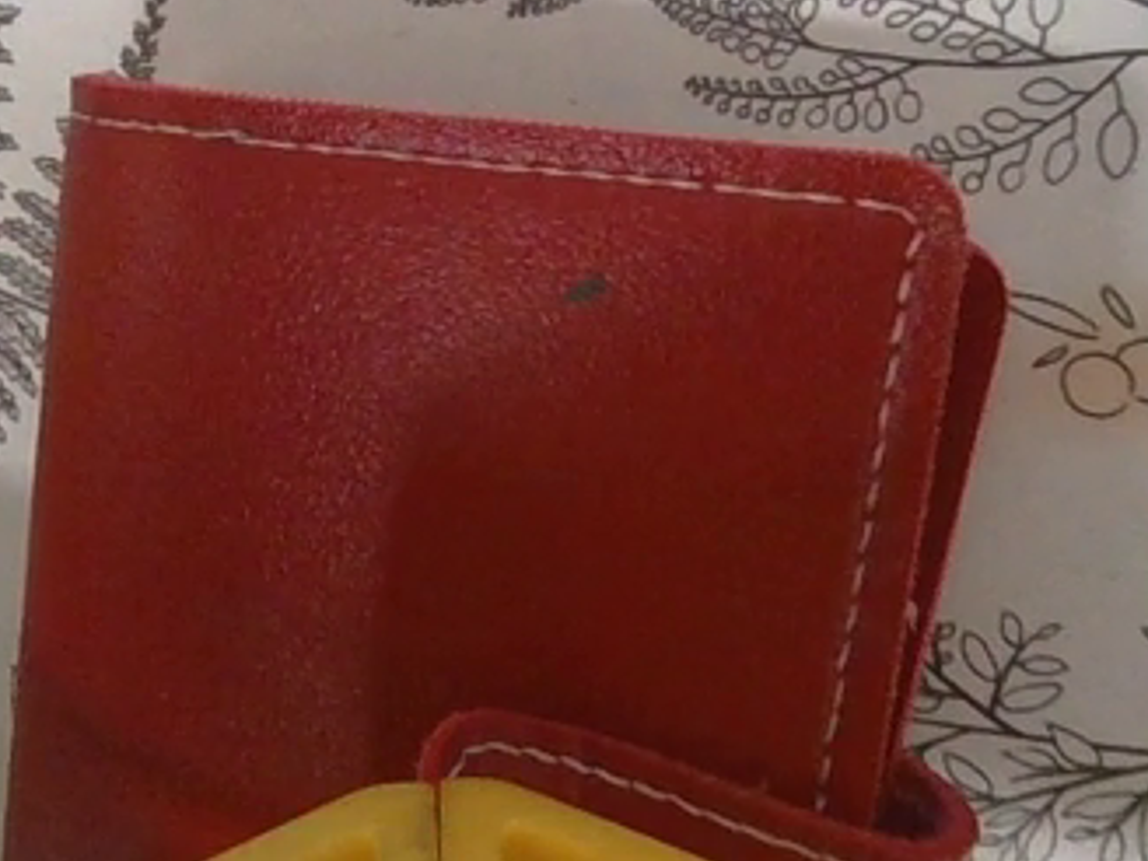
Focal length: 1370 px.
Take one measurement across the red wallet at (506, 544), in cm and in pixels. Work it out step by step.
Actual size ≈ 7.4 cm
Edges: (37, 510), (941, 577)
Apparent size = √((941 − 37)² + (577 − 510)²) = 906 px
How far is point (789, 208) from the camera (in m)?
0.089
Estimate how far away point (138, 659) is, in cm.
11.3
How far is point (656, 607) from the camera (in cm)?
9.5
